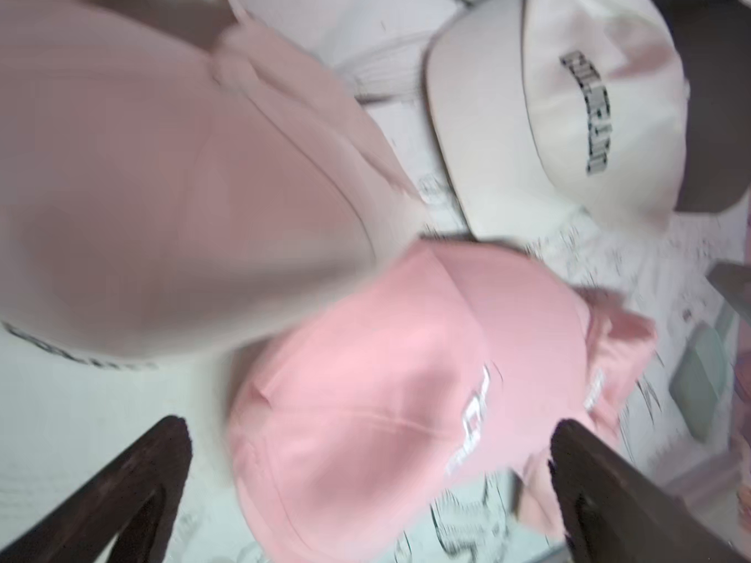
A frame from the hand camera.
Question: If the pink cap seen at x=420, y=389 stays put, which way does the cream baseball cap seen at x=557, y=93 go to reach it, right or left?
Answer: Left.

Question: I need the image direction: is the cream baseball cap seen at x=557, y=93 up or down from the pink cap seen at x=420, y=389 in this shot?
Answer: Up.

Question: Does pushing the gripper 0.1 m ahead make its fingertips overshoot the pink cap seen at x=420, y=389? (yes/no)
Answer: Yes.

